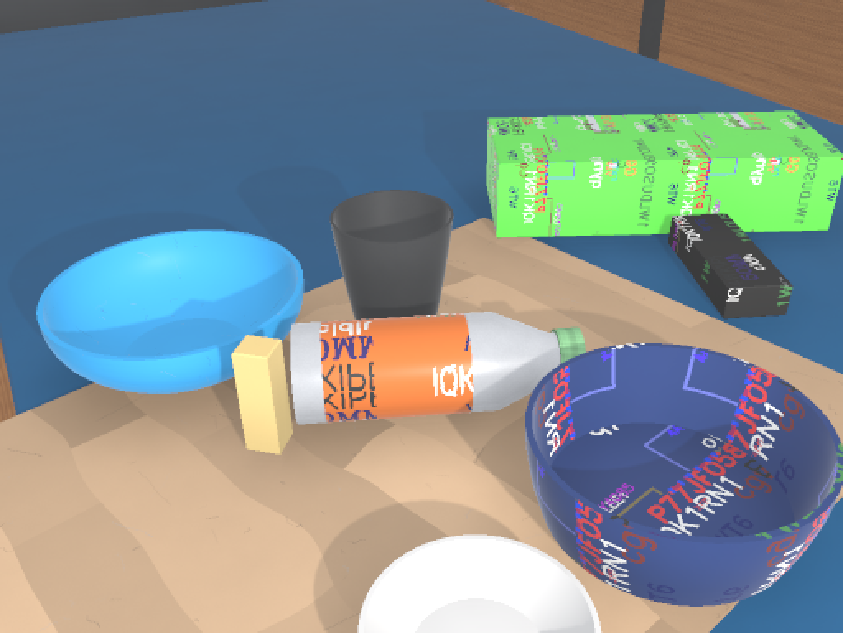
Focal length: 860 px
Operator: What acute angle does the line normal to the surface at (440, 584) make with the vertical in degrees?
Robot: 44°
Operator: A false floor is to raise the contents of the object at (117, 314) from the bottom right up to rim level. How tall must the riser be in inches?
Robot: 1.7 inches
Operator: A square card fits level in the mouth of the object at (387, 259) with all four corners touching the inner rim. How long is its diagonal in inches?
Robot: 2.6 inches
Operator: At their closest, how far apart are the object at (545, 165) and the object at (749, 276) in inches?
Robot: 0.3 inches
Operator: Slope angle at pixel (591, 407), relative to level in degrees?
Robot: 76°
